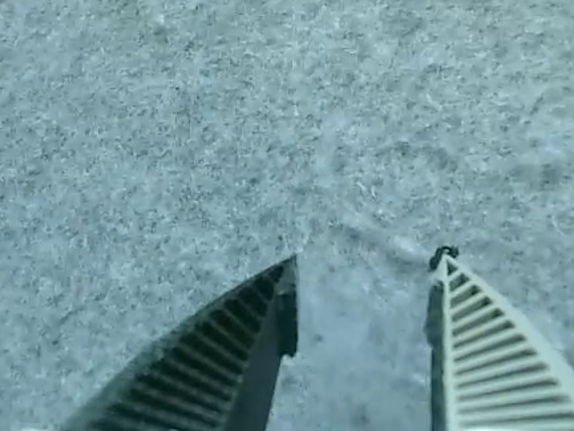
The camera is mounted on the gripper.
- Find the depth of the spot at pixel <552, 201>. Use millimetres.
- 149 mm
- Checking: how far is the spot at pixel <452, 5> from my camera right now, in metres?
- 0.173 m
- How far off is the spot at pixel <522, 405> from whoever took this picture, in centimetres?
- 8.7 cm
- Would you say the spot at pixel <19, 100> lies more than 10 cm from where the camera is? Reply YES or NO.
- YES
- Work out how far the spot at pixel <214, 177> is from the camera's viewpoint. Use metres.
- 0.188 m
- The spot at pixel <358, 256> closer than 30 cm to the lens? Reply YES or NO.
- YES
